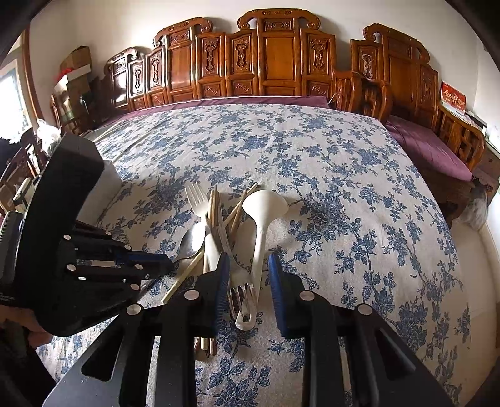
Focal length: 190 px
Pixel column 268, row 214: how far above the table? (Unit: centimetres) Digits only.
2.2

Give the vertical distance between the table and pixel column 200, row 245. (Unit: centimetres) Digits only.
0.0

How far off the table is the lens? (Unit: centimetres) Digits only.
17.5

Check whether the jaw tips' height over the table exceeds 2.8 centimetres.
Yes.

